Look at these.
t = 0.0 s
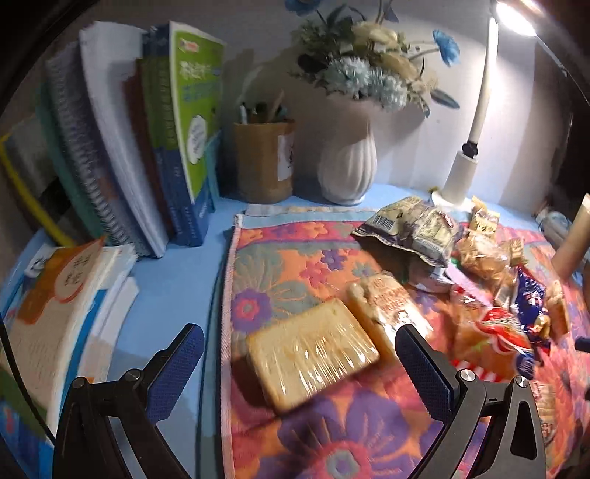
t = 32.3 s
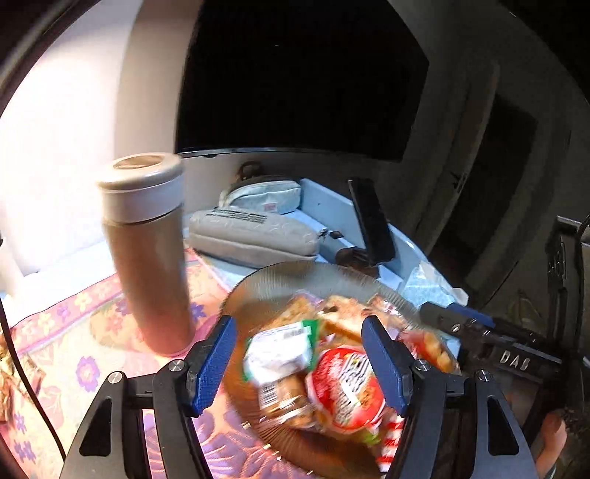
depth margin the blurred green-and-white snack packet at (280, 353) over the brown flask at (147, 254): 4cm
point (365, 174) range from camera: 93cm
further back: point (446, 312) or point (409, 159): point (409, 159)
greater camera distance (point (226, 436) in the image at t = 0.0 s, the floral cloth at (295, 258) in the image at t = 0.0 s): the floral cloth at (295, 258) in the image at t = 0.0 s
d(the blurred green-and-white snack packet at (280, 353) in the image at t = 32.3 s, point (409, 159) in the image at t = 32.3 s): 145cm
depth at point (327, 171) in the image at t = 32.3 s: 73cm
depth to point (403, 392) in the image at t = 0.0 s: 14cm
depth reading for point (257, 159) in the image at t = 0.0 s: 29cm
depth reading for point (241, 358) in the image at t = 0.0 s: 16cm
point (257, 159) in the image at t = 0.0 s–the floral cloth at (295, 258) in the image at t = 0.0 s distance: 16cm
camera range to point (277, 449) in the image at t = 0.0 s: 11cm
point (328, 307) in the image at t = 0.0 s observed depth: 16cm
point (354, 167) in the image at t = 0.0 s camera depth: 29cm
